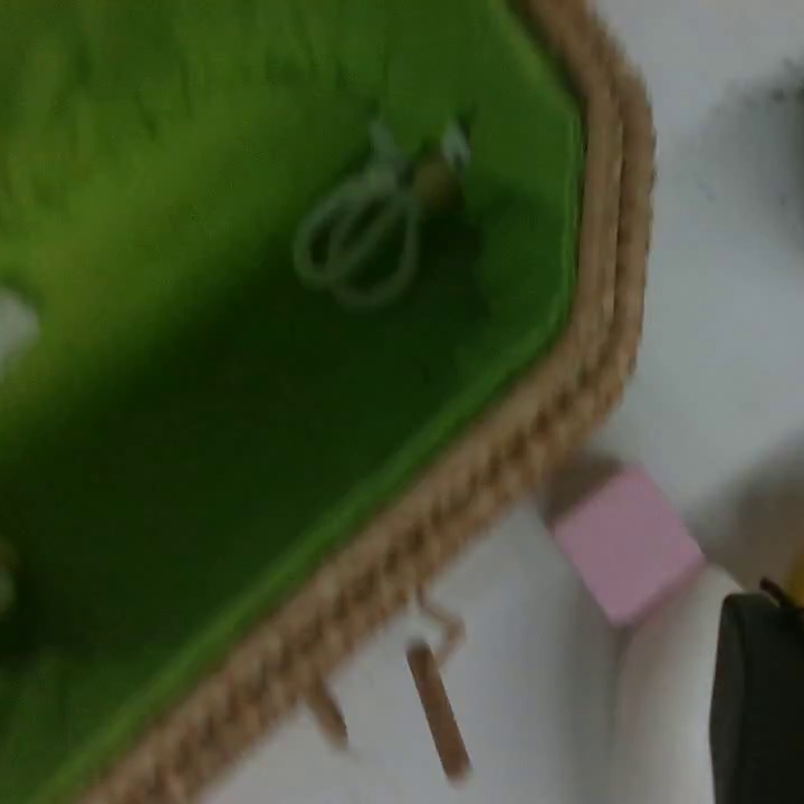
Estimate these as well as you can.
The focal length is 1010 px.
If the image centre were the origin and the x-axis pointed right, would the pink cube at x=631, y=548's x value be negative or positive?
Positive
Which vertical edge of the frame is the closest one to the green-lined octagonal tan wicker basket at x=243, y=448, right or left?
Left
